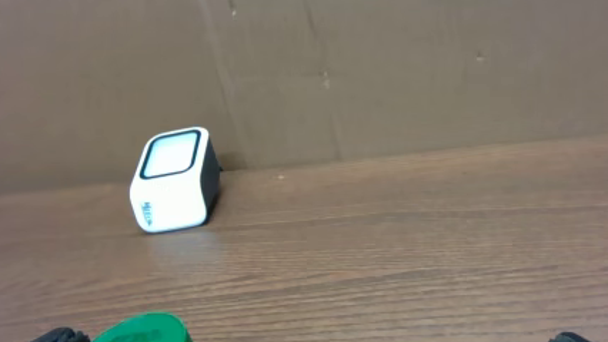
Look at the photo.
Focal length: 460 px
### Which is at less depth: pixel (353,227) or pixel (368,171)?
Pixel (353,227).

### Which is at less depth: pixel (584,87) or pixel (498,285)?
Pixel (498,285).

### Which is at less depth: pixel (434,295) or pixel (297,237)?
Pixel (434,295).

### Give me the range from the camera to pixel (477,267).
38.8 cm.

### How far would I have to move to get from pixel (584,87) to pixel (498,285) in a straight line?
32.0 cm.

